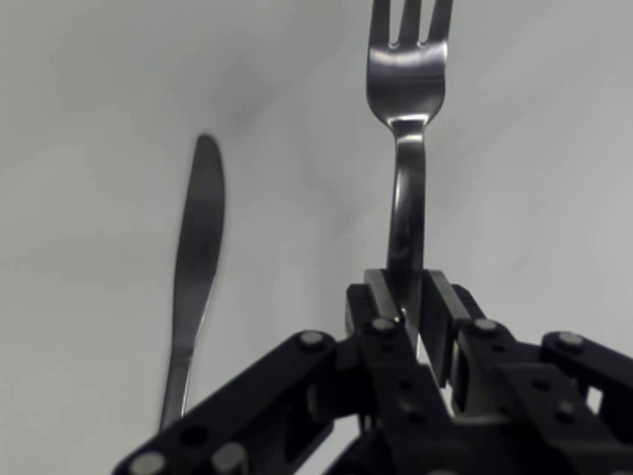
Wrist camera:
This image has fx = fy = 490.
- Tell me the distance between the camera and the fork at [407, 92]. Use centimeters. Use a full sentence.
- The fork at [407, 92] sits 16.6 centimetres from the camera.
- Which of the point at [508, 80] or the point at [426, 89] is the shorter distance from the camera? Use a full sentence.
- In the depth comparison of the point at [508, 80] and the point at [426, 89], the closer one is the point at [426, 89].
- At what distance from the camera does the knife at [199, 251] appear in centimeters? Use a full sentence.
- The photo places the knife at [199, 251] at a depth of 20.7 centimetres.
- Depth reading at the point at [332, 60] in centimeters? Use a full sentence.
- Relative to the camera, the point at [332, 60] sits at a depth of 19.9 centimetres.
